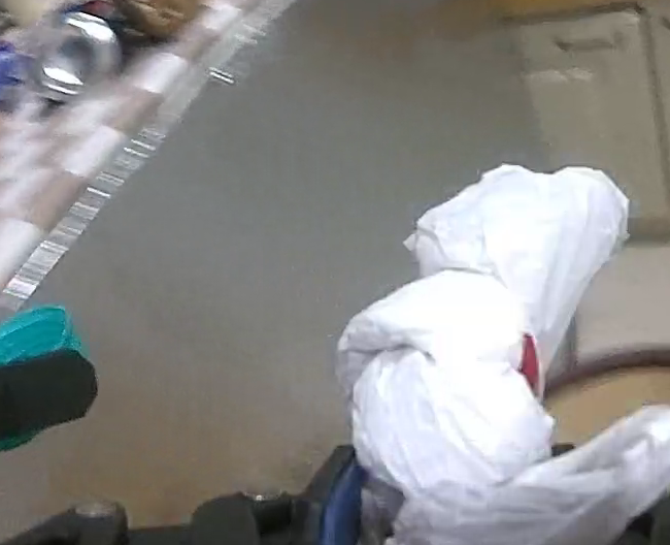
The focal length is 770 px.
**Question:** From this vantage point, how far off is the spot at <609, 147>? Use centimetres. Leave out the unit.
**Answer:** 119.3

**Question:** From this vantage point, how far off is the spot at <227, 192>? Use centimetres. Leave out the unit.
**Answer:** 46.2

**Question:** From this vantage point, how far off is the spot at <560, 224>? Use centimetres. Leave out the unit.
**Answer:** 15.5

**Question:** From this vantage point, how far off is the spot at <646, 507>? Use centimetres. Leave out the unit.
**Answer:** 9.2

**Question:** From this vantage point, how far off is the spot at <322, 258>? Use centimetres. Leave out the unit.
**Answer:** 55.5

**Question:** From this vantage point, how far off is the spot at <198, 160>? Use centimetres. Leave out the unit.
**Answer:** 43.7

